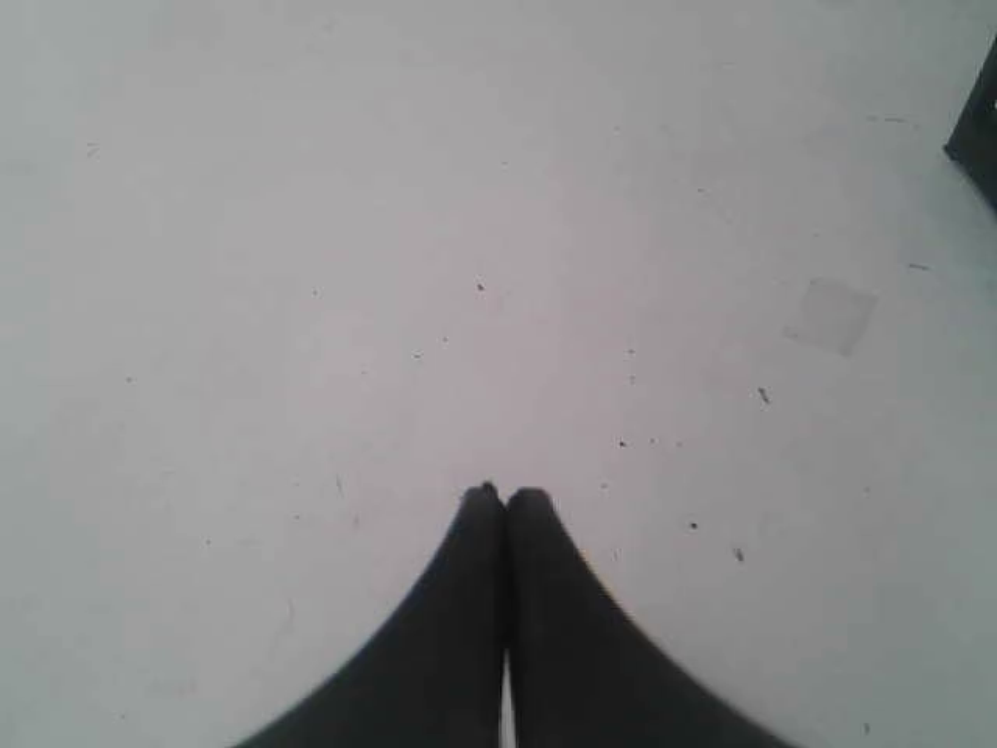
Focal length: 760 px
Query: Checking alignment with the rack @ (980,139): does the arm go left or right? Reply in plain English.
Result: Horizontally, the rack @ (980,139) is offset from the gripper to the right.
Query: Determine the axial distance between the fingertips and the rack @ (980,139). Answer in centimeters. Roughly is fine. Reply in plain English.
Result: Along the gripper's pointing direction, the rack @ (980,139) lies ahead of the fingertips by 31 cm.
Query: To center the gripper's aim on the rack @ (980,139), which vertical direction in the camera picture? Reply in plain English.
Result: To point straight at the rack @ (980,139), the robot's hand shifts in its camera picture up.
